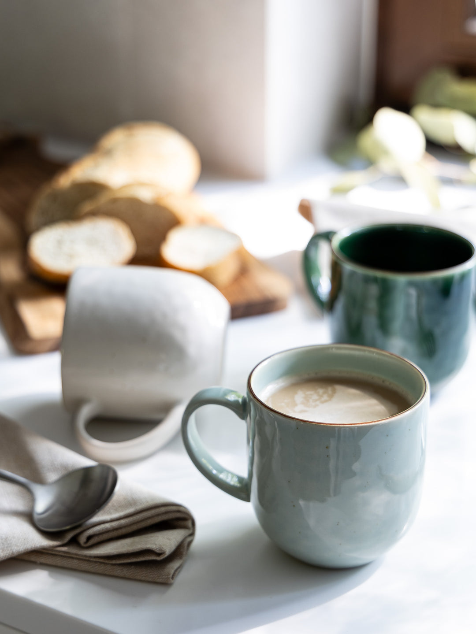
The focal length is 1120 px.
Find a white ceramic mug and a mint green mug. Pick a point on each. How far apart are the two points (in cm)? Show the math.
White ceramic mug: pixel (137, 350), depth: about 63.0 cm
Mint green mug: pixel (325, 460), depth: about 50.3 cm
Difference across the image: about 10.6 cm
Depth difference = 63.0 - 50.3 = 12.7 cm
Straight-line distance = sqrt(difference across the image^2 + depth difference^2) = sqrt(10.6^2 + 12.7^2) = 16.5 cm
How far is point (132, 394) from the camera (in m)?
0.64
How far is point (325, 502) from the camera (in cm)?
50.9
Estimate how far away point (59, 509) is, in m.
0.57
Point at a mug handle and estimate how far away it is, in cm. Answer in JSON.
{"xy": [199, 448], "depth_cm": 56.0}
